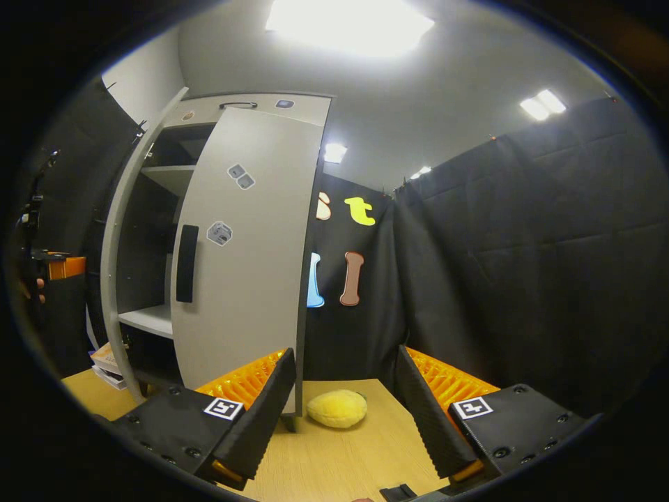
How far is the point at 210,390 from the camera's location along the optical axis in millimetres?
78

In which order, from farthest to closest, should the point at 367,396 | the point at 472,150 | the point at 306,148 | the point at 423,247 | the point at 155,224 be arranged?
1. the point at 423,247
2. the point at 472,150
3. the point at 367,396
4. the point at 155,224
5. the point at 306,148

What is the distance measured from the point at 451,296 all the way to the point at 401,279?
1.145 feet

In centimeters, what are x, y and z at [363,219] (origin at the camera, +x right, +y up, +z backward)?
(17.4, 21.3, -132.0)

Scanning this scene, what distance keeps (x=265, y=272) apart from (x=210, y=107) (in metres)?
0.588

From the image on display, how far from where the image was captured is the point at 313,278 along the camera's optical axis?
947mm

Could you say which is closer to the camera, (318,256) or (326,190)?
(318,256)

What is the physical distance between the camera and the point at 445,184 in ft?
3.335

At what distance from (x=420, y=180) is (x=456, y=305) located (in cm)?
85.0

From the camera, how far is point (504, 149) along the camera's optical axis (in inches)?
26.31

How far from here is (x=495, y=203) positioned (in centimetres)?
73.1

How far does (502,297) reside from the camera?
25.95 inches

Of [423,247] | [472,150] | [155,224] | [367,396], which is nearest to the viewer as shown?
[155,224]

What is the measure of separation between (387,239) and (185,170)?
3.873 ft

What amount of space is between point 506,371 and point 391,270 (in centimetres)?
90.2

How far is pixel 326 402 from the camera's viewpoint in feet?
1.708

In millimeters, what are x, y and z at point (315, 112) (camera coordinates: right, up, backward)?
(-58, 437, -504)

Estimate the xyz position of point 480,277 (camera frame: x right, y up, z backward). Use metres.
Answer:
(0.613, -0.122, -0.781)

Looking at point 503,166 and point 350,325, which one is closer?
point 503,166

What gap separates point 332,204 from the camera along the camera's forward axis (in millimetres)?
1241

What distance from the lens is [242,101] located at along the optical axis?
47.0cm

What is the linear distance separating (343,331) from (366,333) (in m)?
0.144

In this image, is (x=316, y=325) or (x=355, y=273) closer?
(x=316, y=325)
